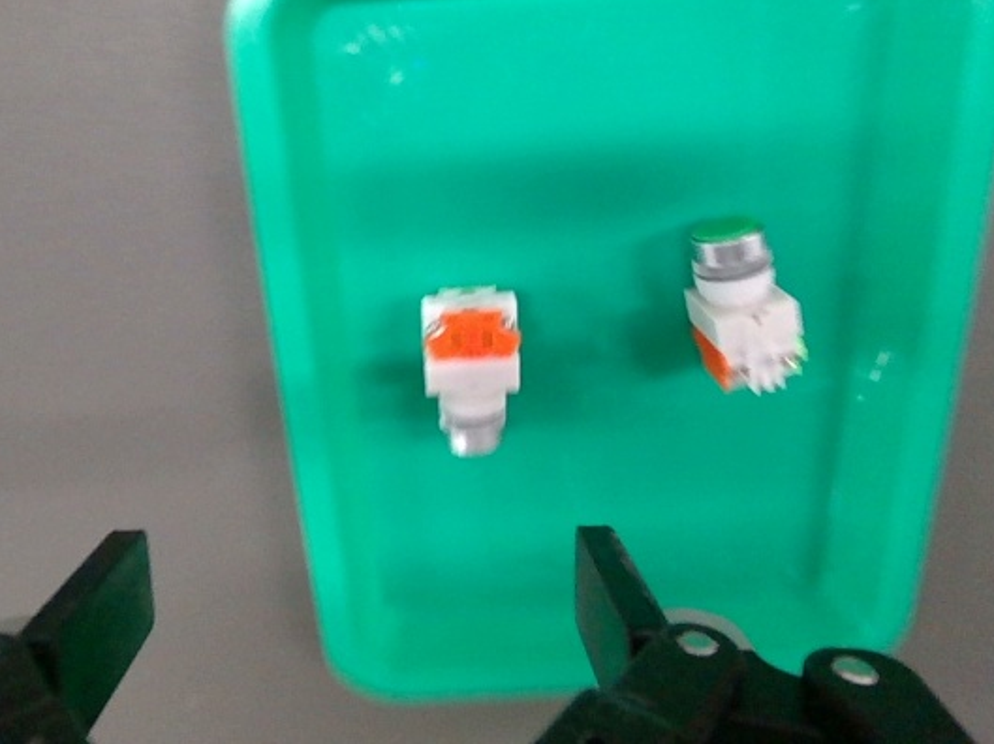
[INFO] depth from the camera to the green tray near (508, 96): 27.3 centimeters.
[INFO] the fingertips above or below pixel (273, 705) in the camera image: Above.
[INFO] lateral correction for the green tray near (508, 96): Right.
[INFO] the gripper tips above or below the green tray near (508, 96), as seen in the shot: Below.
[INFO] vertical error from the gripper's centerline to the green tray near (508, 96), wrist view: Up 12.9 centimeters.
